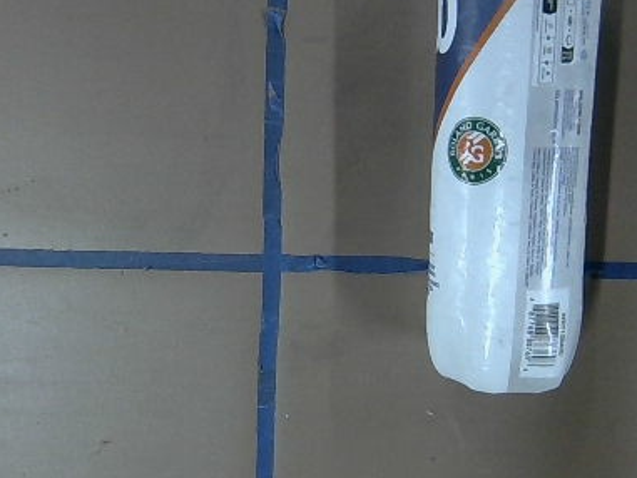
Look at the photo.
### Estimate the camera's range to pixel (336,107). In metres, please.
About 0.413 metres.

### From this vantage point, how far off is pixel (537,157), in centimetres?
35.3 centimetres or so.

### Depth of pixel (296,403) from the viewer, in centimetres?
Depth: 44.4 centimetres.

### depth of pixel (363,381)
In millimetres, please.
Pixel (363,381) sits about 445 millimetres away.

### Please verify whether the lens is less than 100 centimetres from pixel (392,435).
yes

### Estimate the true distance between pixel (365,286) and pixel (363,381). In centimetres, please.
Approximately 5.6 centimetres.

